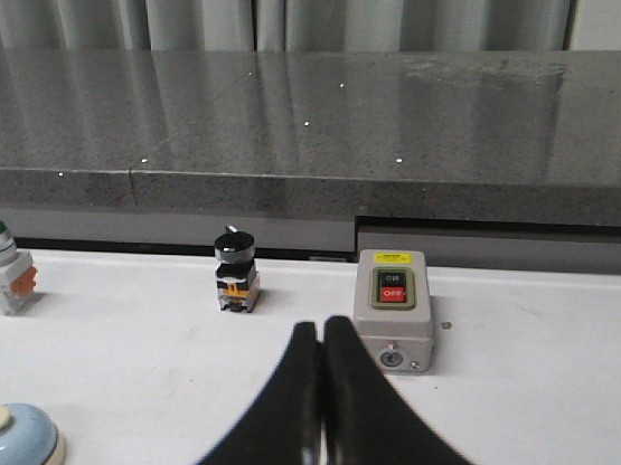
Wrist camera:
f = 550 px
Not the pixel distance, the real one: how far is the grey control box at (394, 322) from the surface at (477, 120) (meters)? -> 0.351
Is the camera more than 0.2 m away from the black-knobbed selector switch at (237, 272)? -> yes
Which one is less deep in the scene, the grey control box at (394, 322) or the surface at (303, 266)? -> grey control box at (394, 322)
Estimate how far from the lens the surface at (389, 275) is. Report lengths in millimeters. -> 444
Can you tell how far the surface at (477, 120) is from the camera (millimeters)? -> 652
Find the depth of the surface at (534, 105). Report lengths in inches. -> 27.4
